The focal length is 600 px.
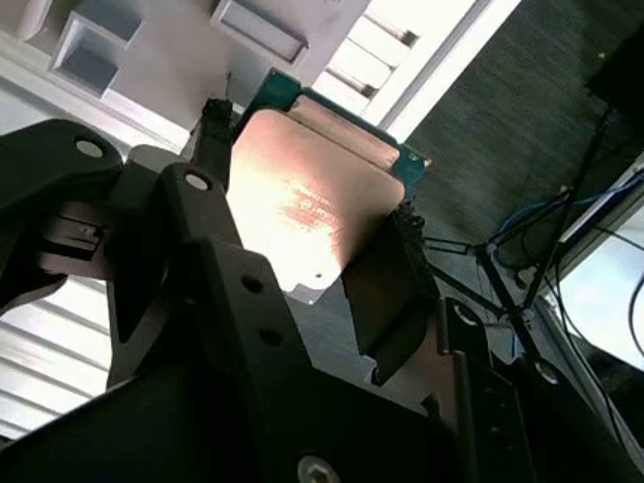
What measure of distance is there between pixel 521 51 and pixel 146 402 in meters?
1.333

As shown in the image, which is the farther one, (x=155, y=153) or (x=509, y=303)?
(x=509, y=303)

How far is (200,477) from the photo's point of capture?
0.064m

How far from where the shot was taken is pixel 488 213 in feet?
4.894

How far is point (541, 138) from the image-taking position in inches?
54.45

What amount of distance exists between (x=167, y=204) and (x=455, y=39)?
31.3 centimetres

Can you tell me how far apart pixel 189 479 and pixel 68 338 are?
18.27 inches

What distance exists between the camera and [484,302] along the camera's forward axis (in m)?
1.230

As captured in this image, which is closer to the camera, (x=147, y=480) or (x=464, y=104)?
(x=147, y=480)

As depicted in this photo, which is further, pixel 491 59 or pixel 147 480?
pixel 491 59

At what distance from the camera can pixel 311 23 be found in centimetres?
34.7

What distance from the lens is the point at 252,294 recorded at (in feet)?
0.272

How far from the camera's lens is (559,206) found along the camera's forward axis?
1400mm

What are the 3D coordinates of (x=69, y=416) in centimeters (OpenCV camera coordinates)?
(-2.8, 1.9, 6.3)

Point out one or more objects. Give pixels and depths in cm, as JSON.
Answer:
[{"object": "chip", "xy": [305, 194], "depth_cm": 14.3}]

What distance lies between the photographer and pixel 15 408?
52.0cm

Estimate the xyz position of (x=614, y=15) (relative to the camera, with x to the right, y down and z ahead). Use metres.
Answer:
(0.578, -0.449, 1.232)

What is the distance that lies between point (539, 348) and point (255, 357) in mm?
1192
